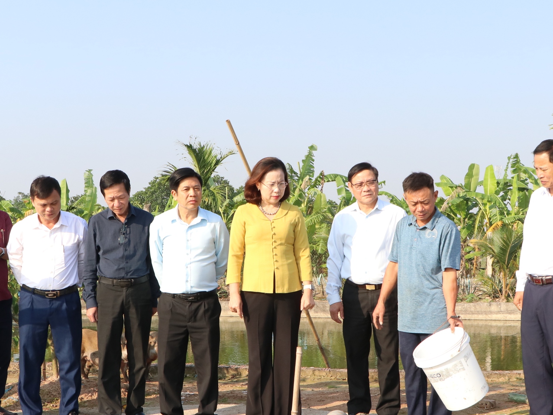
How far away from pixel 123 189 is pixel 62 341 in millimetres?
1143

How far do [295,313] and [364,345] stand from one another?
58cm

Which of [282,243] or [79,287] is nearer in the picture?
[282,243]

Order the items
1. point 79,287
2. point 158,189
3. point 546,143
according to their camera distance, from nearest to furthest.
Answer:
point 546,143 → point 79,287 → point 158,189

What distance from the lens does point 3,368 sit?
5.36 meters

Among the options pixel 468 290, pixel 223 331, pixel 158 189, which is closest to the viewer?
pixel 223 331

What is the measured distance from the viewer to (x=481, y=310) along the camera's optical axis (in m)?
16.7

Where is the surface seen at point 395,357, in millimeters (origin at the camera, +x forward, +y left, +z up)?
(4812, -779, -982)

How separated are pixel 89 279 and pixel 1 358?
37.7 inches

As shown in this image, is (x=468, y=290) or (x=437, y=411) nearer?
(x=437, y=411)

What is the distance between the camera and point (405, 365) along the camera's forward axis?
14.9 feet

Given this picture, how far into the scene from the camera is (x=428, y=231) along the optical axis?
456 centimetres

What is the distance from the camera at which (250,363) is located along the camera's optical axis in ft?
15.3

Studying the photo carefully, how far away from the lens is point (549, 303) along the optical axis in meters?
4.30

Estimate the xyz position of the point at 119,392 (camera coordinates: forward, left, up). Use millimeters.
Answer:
(5035, 1080, -1270)

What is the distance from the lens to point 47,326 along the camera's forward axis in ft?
16.8

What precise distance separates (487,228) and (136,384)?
14609 millimetres

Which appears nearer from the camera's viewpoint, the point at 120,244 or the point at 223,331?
the point at 120,244

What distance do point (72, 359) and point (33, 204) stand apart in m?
1.10

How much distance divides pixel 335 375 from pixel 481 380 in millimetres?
3765

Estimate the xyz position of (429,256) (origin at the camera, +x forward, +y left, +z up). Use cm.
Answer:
(450, -93, -30)

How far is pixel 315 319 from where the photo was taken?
17.0 m

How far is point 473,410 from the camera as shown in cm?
574
